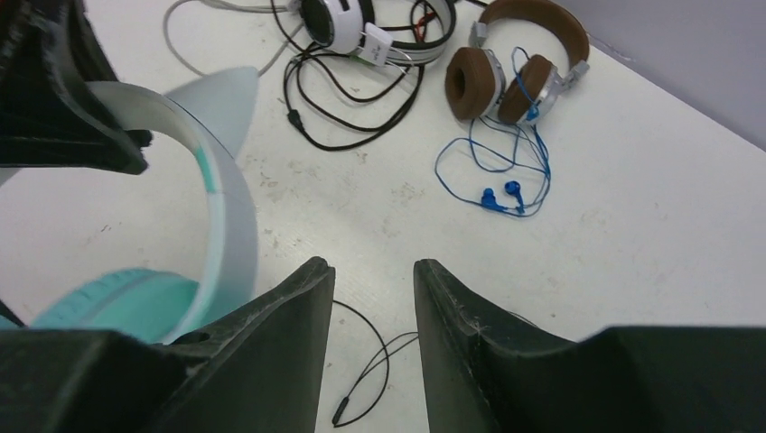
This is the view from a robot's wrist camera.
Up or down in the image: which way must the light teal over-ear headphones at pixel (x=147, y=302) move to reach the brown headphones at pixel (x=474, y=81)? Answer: up
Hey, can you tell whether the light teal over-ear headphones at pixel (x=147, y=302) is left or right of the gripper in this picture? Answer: left
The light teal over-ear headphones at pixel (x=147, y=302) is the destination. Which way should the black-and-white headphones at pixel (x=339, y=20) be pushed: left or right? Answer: left
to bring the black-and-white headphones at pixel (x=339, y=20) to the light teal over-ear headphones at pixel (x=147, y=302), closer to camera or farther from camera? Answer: closer
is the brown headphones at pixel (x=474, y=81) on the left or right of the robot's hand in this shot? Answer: right
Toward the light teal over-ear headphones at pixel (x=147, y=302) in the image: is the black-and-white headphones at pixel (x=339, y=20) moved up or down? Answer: down
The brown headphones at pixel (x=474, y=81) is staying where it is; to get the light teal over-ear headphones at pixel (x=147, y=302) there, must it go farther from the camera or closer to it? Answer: farther
